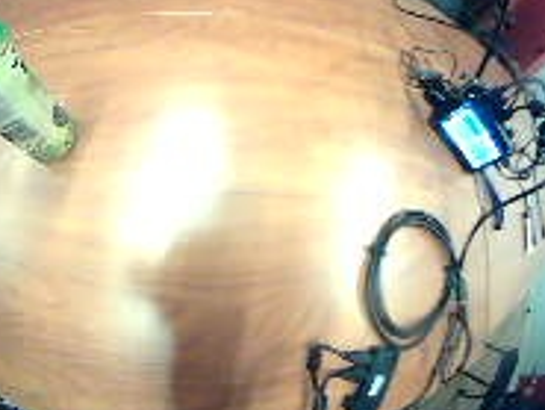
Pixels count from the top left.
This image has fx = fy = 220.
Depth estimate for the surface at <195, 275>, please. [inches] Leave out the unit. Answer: 8.3
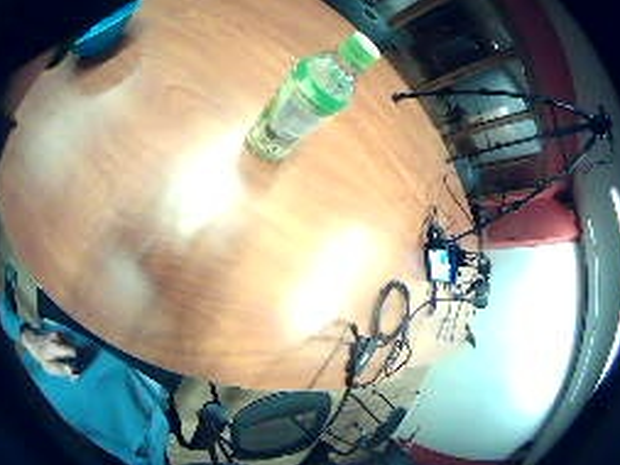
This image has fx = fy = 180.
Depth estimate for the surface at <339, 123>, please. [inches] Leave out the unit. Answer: 15.0
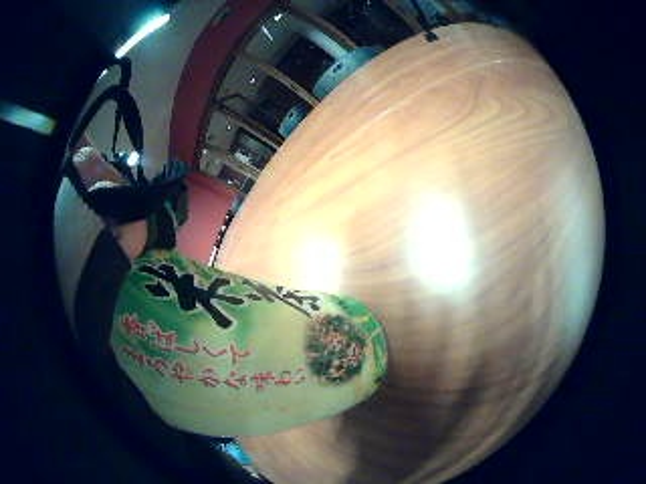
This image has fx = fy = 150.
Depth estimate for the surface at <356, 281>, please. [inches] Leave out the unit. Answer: 4.0
